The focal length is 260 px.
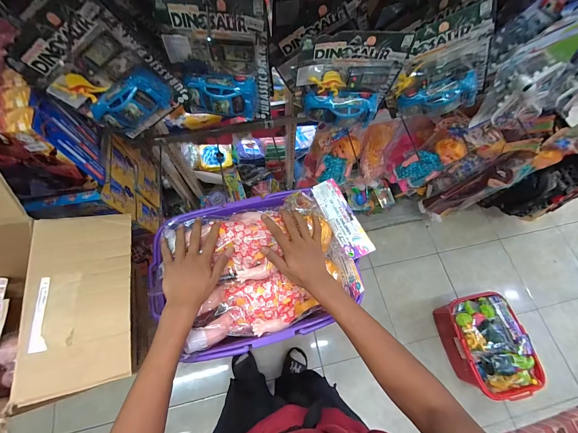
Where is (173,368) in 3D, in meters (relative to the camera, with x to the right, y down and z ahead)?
(-0.164, 0.216, 0.373)

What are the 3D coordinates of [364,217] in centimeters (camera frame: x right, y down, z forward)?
(42.4, 0.5, 145.8)

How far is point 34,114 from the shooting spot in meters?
0.437

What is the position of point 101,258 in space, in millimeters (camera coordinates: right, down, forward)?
(-298, 67, 418)

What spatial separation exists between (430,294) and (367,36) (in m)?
1.341

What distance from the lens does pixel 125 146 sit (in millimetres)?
775

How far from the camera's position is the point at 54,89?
465 mm

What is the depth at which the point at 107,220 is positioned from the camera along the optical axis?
17.39 inches

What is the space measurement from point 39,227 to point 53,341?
177mm

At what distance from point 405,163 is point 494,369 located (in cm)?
93.0

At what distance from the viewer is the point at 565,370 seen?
4.291 feet

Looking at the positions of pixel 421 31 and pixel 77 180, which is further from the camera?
pixel 77 180

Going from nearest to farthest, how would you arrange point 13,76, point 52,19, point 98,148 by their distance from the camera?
point 52,19
point 13,76
point 98,148

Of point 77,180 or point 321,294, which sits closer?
point 321,294

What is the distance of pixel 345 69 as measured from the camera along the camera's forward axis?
1.634ft

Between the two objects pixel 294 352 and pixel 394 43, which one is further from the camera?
pixel 294 352

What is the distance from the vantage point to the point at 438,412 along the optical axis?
1.046ft

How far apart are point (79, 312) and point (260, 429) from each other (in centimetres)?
32.7

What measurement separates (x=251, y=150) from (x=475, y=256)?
4.662ft

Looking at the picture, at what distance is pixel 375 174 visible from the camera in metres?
1.132

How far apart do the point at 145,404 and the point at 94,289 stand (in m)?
0.180

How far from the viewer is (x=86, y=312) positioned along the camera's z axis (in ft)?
1.244

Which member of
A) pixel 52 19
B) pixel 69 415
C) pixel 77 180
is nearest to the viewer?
pixel 52 19
